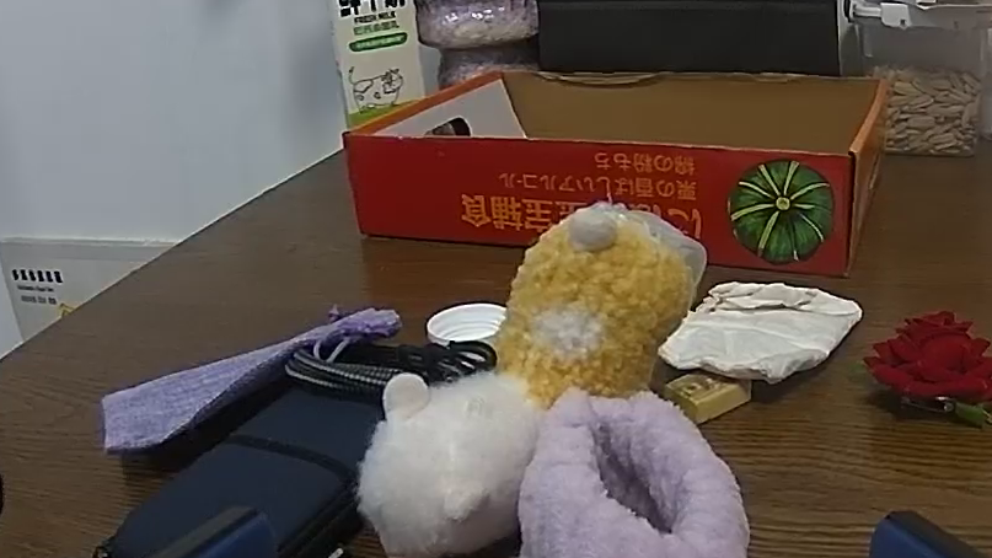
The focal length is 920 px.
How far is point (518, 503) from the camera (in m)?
0.267
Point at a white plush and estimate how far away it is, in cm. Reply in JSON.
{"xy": [446, 456], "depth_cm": 26.3}
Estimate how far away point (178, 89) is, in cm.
102.0
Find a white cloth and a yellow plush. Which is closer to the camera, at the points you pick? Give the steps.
White cloth: pixel (746, 328), depth ≈ 39.7 cm
Yellow plush: pixel (604, 289), depth ≈ 28.4 cm
Depths: 28.4 < 39.7
Closer: yellow plush
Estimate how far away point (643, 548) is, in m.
0.216
